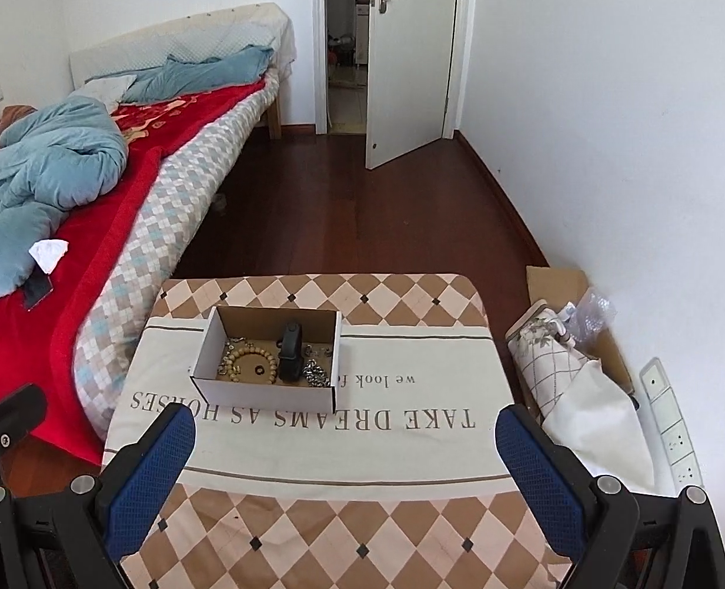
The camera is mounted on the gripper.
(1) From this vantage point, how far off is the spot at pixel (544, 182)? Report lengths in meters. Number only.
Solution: 1.273
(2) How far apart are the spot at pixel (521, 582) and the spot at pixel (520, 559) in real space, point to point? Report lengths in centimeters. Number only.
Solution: 3.1
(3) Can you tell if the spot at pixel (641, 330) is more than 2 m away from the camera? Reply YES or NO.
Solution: NO
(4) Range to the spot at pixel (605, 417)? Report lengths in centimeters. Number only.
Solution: 69.1
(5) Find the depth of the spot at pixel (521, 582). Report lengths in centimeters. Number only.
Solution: 29.4
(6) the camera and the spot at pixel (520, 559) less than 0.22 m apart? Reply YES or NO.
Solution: NO
